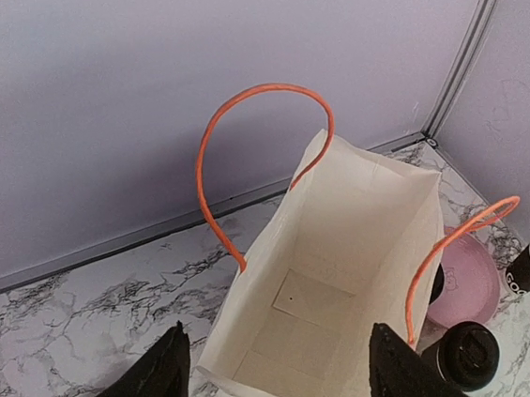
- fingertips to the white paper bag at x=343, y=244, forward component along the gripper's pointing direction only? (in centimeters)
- 23.1cm
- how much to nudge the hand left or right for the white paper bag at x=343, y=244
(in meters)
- Right 0.077m
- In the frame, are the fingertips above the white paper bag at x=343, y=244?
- No
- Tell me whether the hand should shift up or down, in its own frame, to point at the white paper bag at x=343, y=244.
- Down
